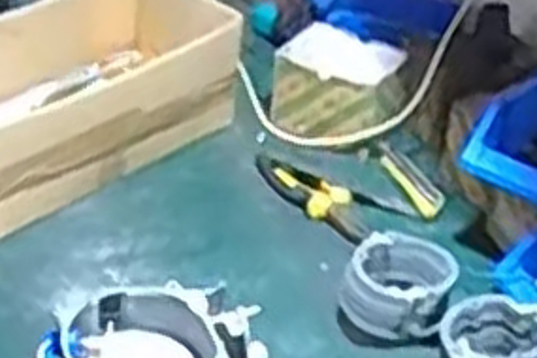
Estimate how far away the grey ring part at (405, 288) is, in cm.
123.4
